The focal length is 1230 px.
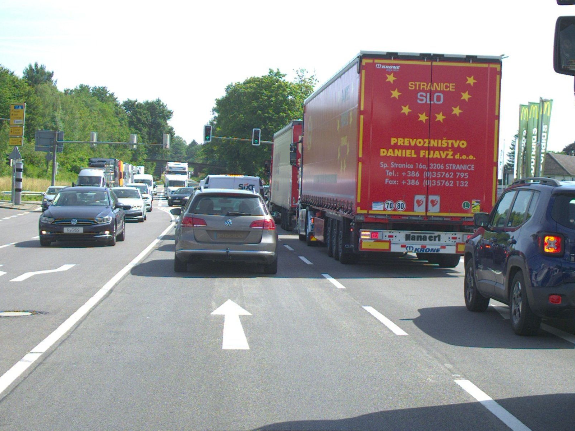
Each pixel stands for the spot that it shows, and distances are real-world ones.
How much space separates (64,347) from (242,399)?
3075 mm

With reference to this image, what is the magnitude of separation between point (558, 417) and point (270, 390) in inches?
84.6

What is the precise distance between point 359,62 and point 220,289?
317 inches

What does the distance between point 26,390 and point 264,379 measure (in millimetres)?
1855

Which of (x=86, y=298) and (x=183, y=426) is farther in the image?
(x=86, y=298)

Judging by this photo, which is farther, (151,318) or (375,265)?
(375,265)

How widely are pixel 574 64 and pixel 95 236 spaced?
890 inches

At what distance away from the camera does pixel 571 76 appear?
862cm

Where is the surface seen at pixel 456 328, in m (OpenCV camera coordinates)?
(1.82, 1.21, 13.27)

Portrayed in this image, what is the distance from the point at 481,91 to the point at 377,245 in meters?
3.31

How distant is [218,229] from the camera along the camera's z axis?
66.8ft

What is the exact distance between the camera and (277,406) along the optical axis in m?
8.50

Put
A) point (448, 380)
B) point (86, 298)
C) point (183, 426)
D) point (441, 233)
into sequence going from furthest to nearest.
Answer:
point (441, 233), point (86, 298), point (448, 380), point (183, 426)

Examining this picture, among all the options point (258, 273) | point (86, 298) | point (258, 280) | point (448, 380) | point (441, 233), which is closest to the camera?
point (448, 380)

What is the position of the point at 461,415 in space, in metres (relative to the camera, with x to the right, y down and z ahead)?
(1.17, 1.33, 8.28)

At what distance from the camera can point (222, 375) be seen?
31.8 feet

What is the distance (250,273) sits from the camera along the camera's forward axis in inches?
818

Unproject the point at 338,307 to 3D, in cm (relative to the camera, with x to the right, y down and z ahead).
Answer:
(64, 114, 1543)

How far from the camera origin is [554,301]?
40.0ft

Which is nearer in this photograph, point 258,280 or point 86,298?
point 86,298

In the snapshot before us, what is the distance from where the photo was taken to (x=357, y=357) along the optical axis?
35.8 feet

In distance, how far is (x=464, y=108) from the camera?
72.4 feet

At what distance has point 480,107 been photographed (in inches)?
870
